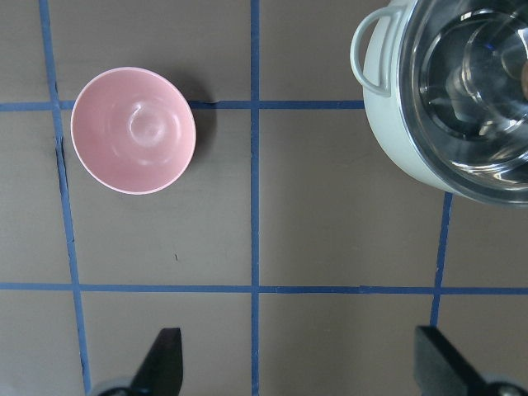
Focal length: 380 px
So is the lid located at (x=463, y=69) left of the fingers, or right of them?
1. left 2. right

2. right

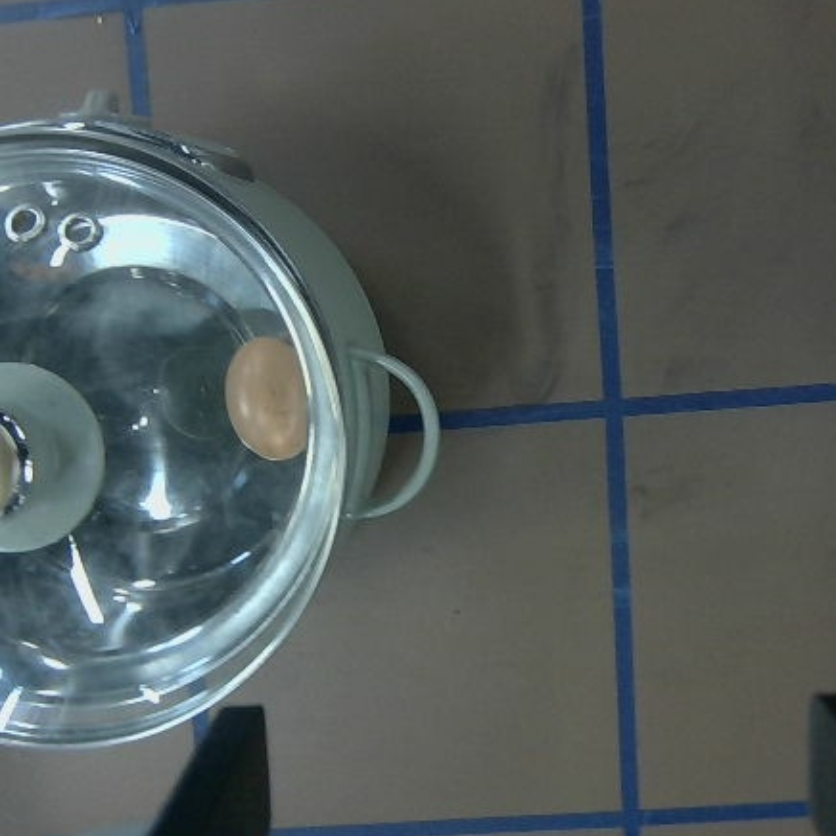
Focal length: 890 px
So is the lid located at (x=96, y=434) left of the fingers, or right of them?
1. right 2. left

2. left

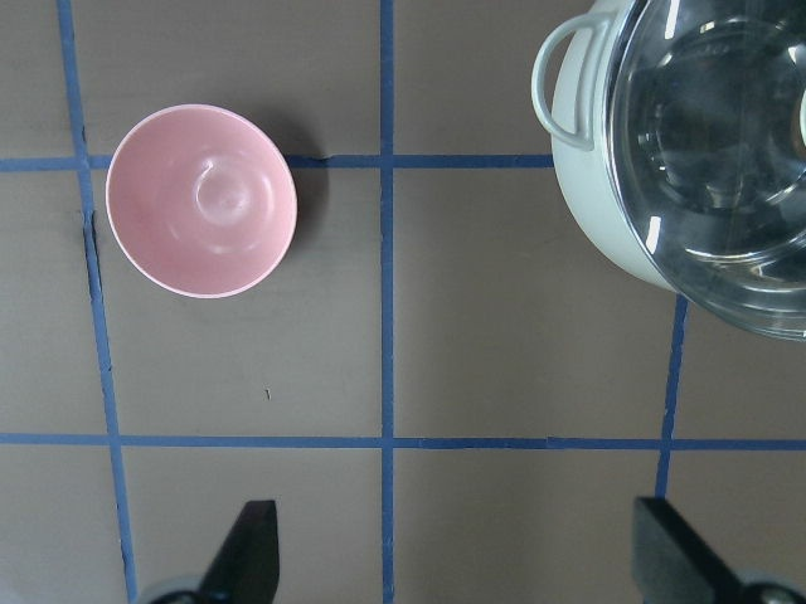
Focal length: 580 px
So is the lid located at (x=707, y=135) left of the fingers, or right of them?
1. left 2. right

2. right

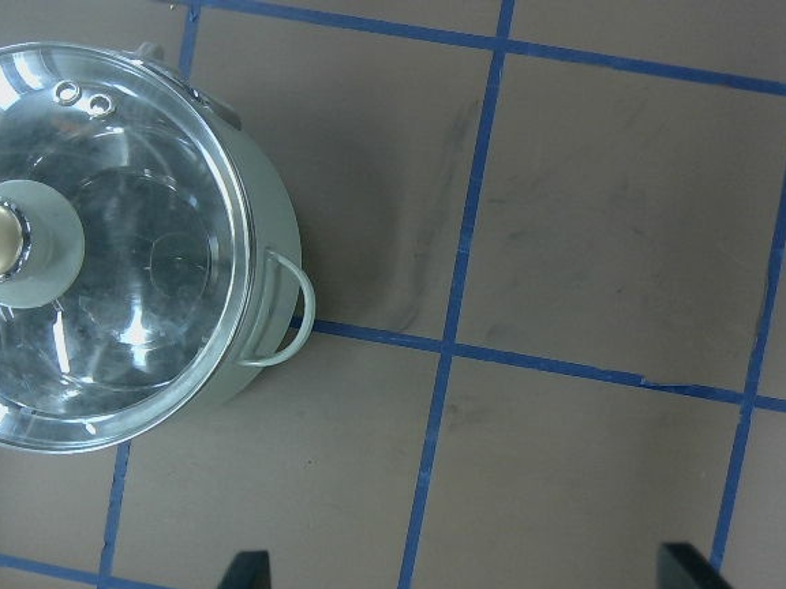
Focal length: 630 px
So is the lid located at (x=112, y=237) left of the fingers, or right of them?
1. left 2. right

1. left

